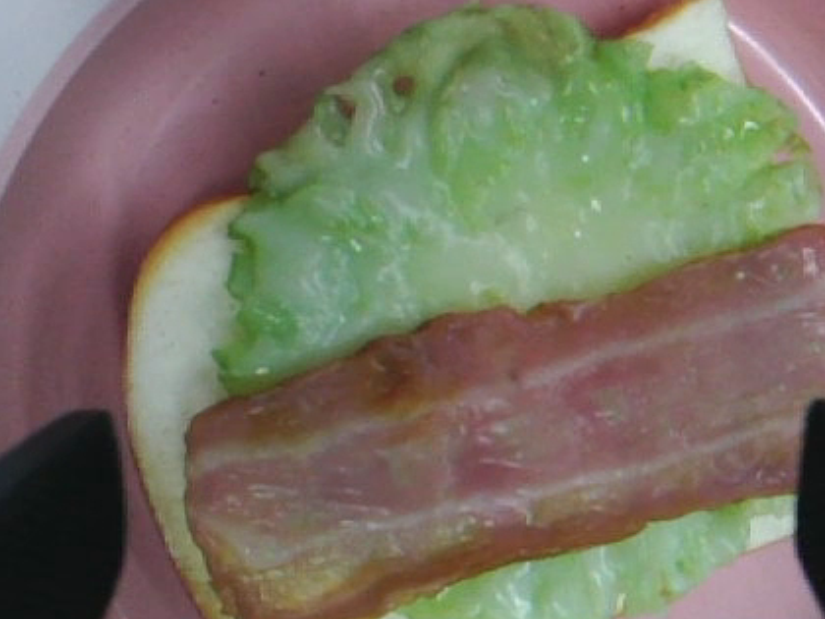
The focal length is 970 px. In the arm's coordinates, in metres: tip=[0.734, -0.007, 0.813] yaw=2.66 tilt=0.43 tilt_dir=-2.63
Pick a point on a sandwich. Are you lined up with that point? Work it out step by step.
Sandwich: at (474, 380)
Going straight down, the gripper lands at: (389, 403)
Gap right in the image ≈ 0.016 m
Gap up in the image ≈ 0.003 m
Image right, in the arm's axes = (cos(yaw), sin(yaw)) = (cos(2.66), sin(2.66)) = (-0.886, 0.463)
Image up, in the arm's axes = (-sin(yaw), cos(yaw)) = (-0.463, -0.886)
Move = gap right · image right + gap up · image up = 0.016 · (-0.886, 0.463) + 0.003 · (-0.463, -0.886) = (-0.016, 0.005) m
Target = tip + move = (0.734, -0.007) + (-0.016, 0.005) = (0.718, -0.002) m
Length of the move = √((-0.016)² + 0.005²) = 0.017 m
Lined up (within 0.02 m)? 0.017 < 0.02, so yes
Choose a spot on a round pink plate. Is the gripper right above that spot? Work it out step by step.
Round pink plate: at (209, 57)
Going straight down, the gripper lands at: (389, 403)
Gap right in the image ≈ -0.030 m
Gap up in the image ≈ 0.060 m
Image right, in the arm's axes = (cos(yaw), sin(yaw)) = (cos(2.66), sin(2.66)) = (-0.886, 0.463)
Image up, in the arm's axes = (-sin(yaw), cos(yaw)) = (-0.463, -0.886)
Move = gap right · image right + gap up · image up = -0.030 · (-0.886, 0.463) + 0.060 · (-0.463, -0.886) = (-0.001, -0.067) m
Target = tip + move = (0.734, -0.007) + (-0.001, -0.067) = (0.733, -0.074) m
Length of the move = √((-0.001)² + (-0.067)²) = 0.067 m
Lined up (within 0.02 m)? 0.067 ≥ 0.02, so no
